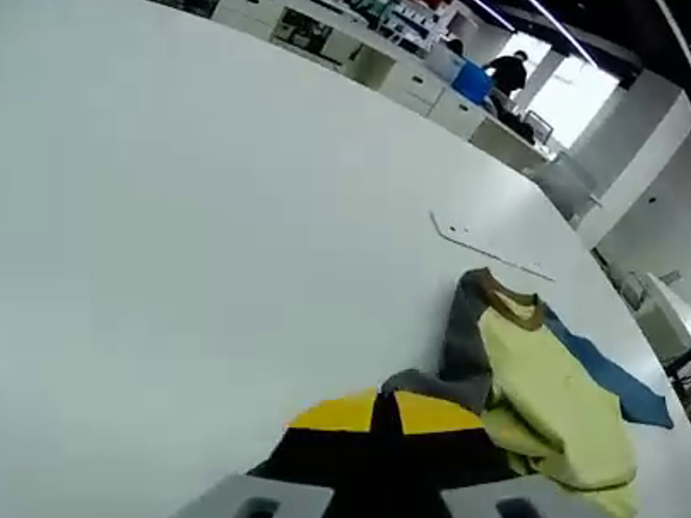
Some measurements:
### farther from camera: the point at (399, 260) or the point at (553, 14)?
point at (553, 14)

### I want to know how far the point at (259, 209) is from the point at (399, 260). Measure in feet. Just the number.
0.5

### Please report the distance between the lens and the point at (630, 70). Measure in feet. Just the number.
11.5

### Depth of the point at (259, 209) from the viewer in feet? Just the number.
1.1

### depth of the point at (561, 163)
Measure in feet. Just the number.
8.4

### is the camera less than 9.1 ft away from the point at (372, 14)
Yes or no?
no

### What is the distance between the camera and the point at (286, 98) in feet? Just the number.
1.9

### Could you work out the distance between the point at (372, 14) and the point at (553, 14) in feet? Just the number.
9.2

